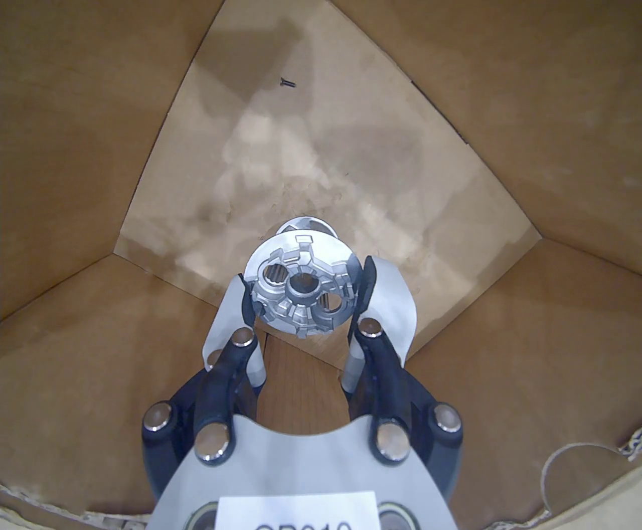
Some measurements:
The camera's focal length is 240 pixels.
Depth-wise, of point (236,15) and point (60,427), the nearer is point (60,427).
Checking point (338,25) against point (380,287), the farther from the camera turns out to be point (338,25).
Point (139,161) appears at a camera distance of 15.8 cm.
